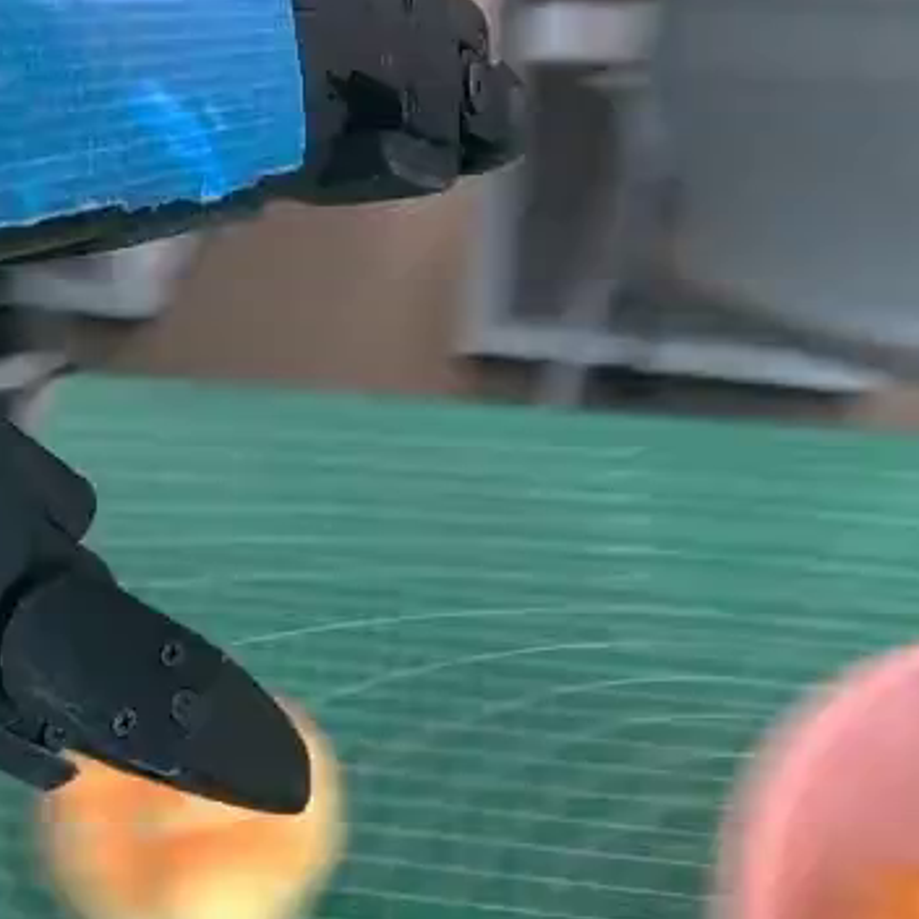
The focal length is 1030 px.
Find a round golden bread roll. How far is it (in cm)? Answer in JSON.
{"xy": [191, 886], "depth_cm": 25.2}
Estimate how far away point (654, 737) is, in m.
0.330
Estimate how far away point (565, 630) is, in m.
0.366
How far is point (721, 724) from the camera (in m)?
0.333
